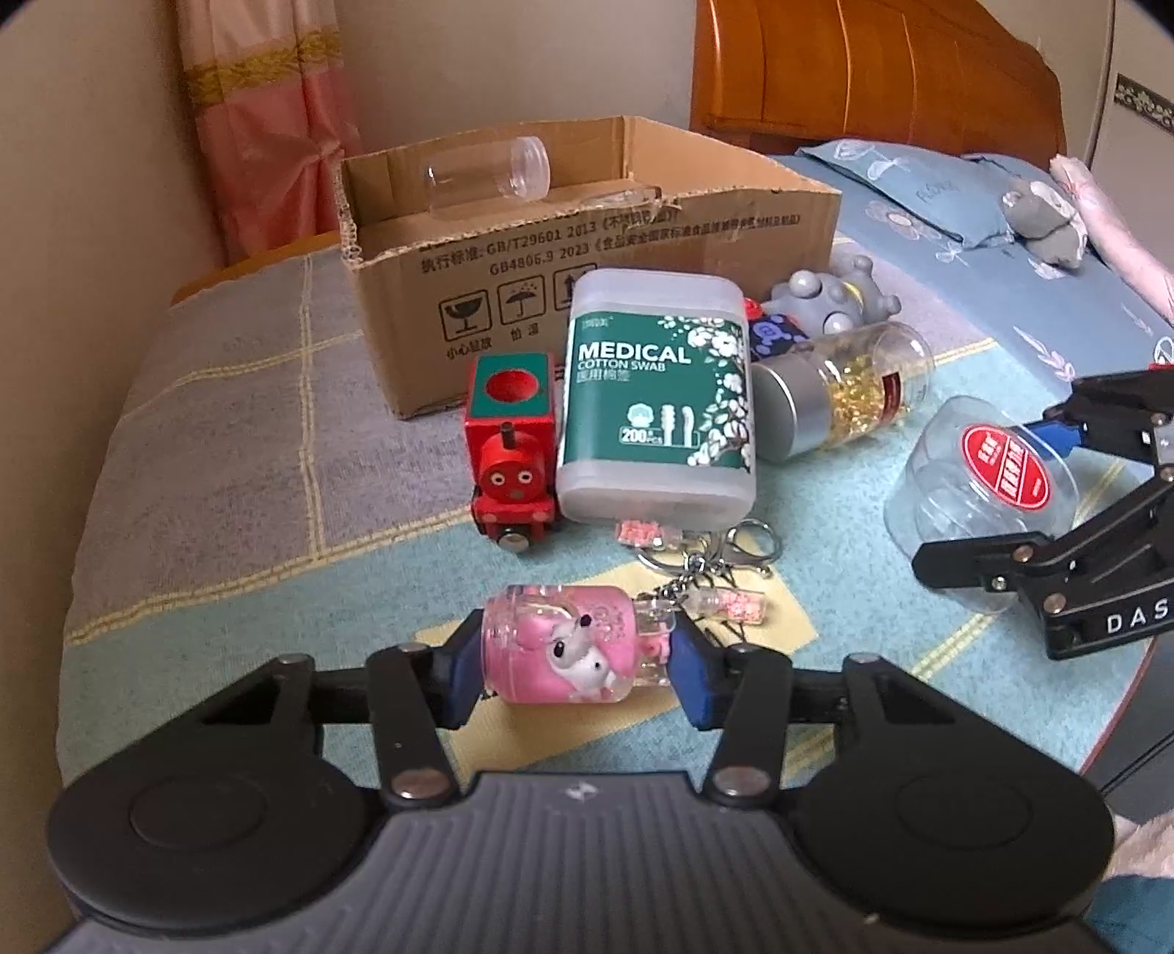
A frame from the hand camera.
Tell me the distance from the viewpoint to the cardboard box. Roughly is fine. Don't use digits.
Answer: Nineteen centimetres.
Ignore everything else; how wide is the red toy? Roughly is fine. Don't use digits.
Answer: Three centimetres.
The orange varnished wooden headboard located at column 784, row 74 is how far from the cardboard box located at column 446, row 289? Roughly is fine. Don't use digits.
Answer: One hundred nine centimetres.
